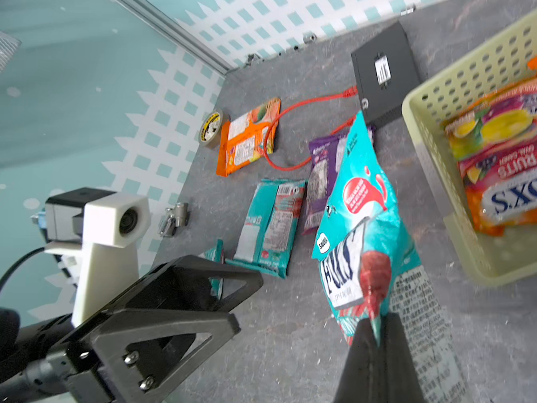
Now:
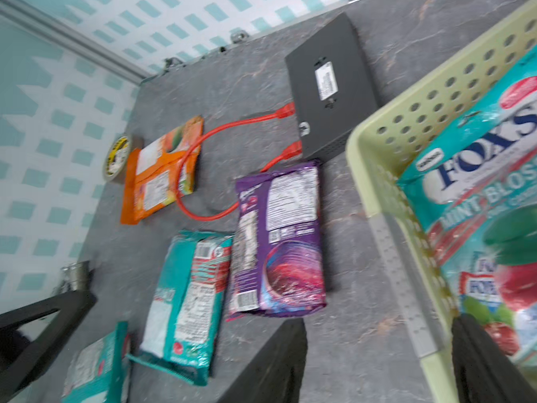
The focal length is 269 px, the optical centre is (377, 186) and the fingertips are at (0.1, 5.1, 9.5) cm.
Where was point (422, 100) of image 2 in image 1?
[453, 78]
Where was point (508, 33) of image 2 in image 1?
[512, 35]
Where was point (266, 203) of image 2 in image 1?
[335, 154]
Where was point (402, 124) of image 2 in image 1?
[438, 94]
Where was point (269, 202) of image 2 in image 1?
[337, 153]
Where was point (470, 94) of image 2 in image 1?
[486, 76]
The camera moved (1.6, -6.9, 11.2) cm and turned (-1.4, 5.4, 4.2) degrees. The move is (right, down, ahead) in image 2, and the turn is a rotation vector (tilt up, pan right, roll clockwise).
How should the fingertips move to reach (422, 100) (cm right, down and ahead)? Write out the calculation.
Match in image 1: (453, 78)
Lens distortion: small, but non-square pixels can throw off triangulation
Estimated depth ~ 19.9 cm
Right of the camera ~ 3.3 cm
Down from the camera ~ -5.9 cm
Offset = (right, down, depth) - fingertips = (3.3, -5.9, 19.9) - (0.1, 5.1, 9.5) = (3.2, -11.0, 10.4) cm
Between the fingers? no
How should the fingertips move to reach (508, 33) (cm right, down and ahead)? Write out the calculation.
Match in image 1: (512, 35)
Lens distortion: small
Without the rotation = (512, 35) rotated by (1.4, -5.4, -4.2) degrees = (472, 24)
Parallax in x = 472 - 508 = -36 px
Pixels from centre = 472 - 377 = 95 px
Depth = (focal length * move right - pixels from centre * move ahead) / parallax = (269 * 1.6 - 95 * 11.2) / (-36) = (430.4 - 1064) / (-36) = -633.6 / (-36) = 17.6 cm
Right of the camera ~ 8.6 cm
Down from the camera ~ -9.3 cm
Offset = (right, down, depth) - fingertips = (8.6, -9.3, 17.6) - (0.1, 5.1, 9.5) = (8.5, -14.4, 8.1) cm
Between the fingers? no
